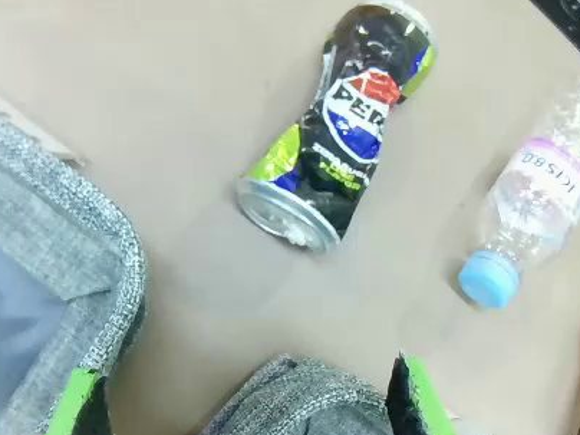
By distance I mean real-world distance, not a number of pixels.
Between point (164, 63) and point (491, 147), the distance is 203 millimeters.
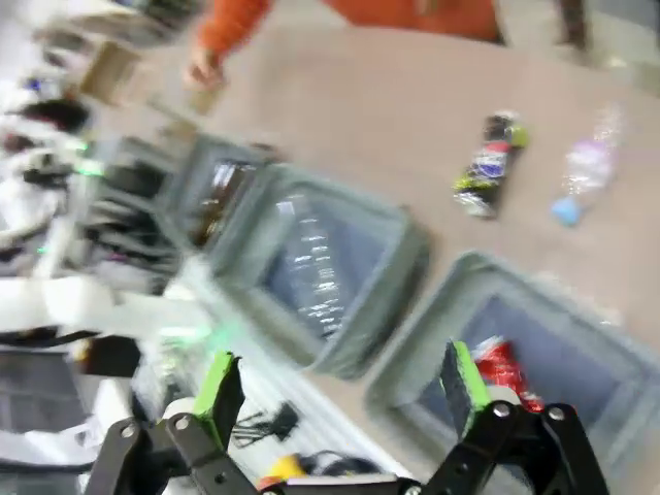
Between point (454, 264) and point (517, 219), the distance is 128 millimeters.
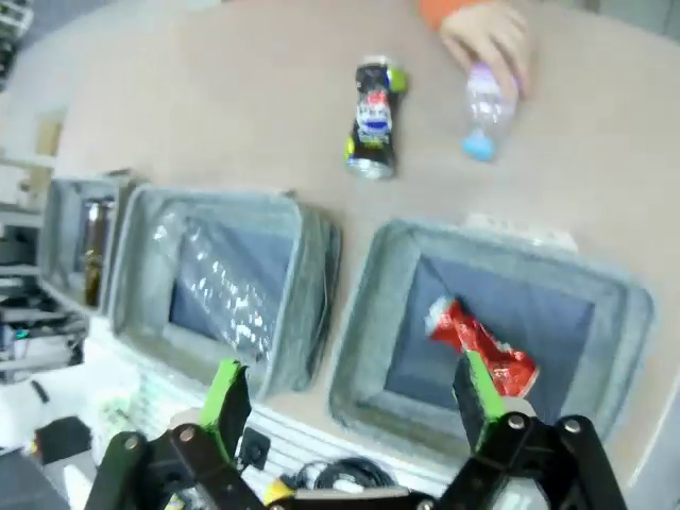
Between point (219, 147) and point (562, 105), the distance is 451 millimeters.
